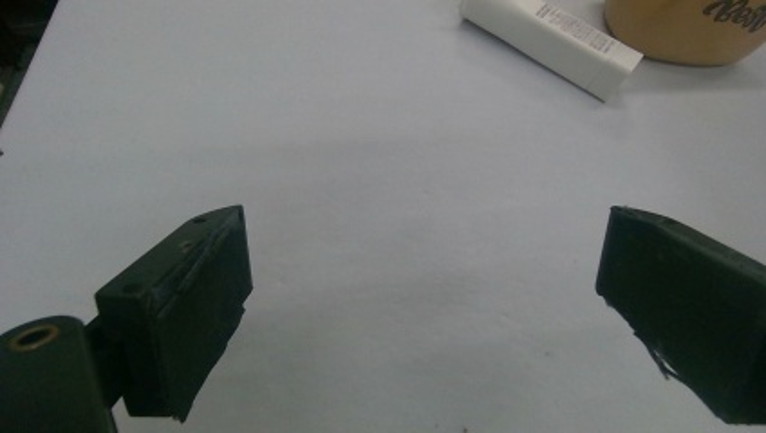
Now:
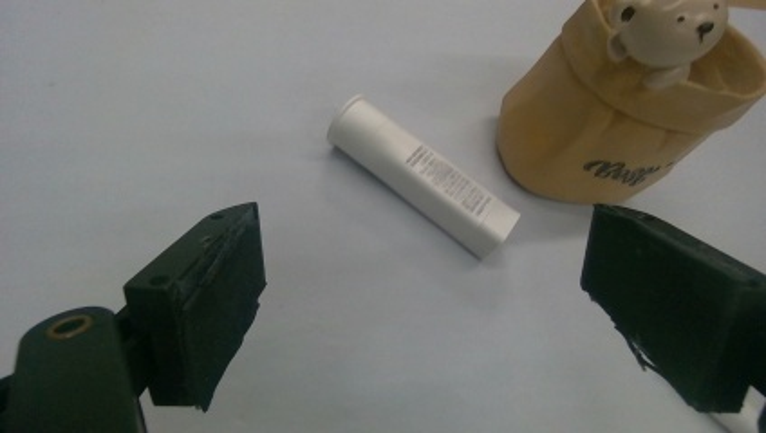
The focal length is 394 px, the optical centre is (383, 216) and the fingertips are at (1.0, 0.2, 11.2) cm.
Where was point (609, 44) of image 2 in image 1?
out of view
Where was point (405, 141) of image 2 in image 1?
[531, 2]
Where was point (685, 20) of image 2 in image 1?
out of view
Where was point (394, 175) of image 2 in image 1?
[523, 31]
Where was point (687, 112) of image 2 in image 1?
out of view
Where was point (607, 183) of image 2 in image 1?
[726, 30]
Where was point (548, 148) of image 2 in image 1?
[666, 0]
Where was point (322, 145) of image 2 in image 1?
[451, 20]
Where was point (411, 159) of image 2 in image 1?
[539, 12]
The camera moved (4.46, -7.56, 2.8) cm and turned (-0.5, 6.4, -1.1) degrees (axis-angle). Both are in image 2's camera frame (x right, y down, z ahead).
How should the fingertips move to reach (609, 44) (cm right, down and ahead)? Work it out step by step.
Same point in image 1: out of view, so can't triangulate
Depth by eye ≈ 13.9 cm
Right of the camera ≈ 8.1 cm
Down from the camera ≈ -6.2 cm
From the fingertips = (right, down, depth) − fingertips = (8.1, -6.2, 13.9) − (1.0, 0.2, 11.2) = (7.1, -6.4, 2.7) cm
Between the fingers? no
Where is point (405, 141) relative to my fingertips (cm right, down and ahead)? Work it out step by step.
Same point in image 1: (531, 2)
Lens distortion: small
With the camera's turn undone = (531, 2) rotated by (0.5, -6.4, 1.1) degrees = (487, 8)
Disparity in y = 8 − 141 = -133 px
Pixels from centre = 8 − 216 = -208 px
Depth = (focal length × move down − pixels from centre × move ahead) ÷ disparity = (394 × (-7.56) − (-208) × 2.8) ÷ (-133) = (-2978.64 − (-582.4)) ÷ (-133) = -2396.24 ÷ (-133) = 18.0 cm
Right of the camera = (x − centre x) × depth ÷ focal length = (405 − 383) × 18.0 ÷ 394 = 1.0 cm
Down from the camera = (y − centre y) × depth ÷ focal length = (141 − 216) × 18.0 ÷ 394 = -3.4 cm
From the fingertips = (right, down, depth) − fingertips = (1.0, -3.4, 18.0) − (1.0, 0.2, 11.2) = (0.0, -3.6, 6.8) cm
Between the fingers? no
